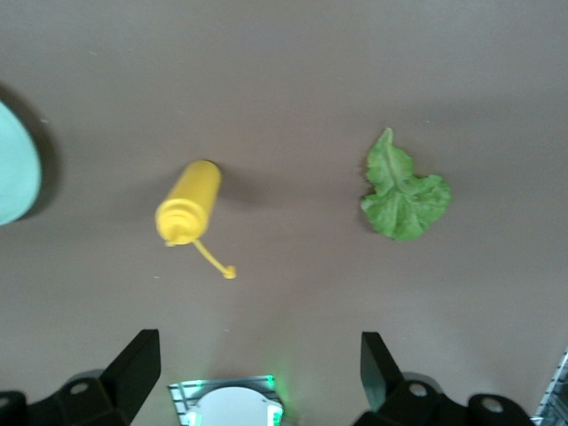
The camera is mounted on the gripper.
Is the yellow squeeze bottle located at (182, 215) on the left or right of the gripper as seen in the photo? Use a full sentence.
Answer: To reach the yellow squeeze bottle located at (182, 215), the hand has to go left.
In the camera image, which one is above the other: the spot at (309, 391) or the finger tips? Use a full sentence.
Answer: In the camera image, the finger tips are above the spot at (309, 391).
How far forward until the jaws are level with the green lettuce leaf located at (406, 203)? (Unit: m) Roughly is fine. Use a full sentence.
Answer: The fingertips would draw level with the green lettuce leaf located at (406, 203) after a forward move of 0.32 m.
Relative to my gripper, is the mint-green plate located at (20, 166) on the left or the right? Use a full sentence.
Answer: The lateral correction needed for the mint-green plate located at (20, 166) is to the left.
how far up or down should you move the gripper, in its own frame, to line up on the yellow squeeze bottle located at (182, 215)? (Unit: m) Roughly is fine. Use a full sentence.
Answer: The gripper's vertical error to the yellow squeeze bottle located at (182, 215), expressed in its own frame, is 0.04 m up.
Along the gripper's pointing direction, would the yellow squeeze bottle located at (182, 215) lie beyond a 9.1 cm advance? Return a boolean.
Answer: True
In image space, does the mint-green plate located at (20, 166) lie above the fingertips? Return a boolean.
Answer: True.
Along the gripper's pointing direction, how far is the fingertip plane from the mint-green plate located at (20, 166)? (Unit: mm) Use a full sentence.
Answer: Along the tool axis, the mint-green plate located at (20, 166) sits beyond the tool tip by 280 mm.
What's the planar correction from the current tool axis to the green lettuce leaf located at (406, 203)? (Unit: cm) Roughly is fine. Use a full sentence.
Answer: To center the green lettuce leaf located at (406, 203) on the tool axis, the gripper moves 18 cm right and 4 cm up.
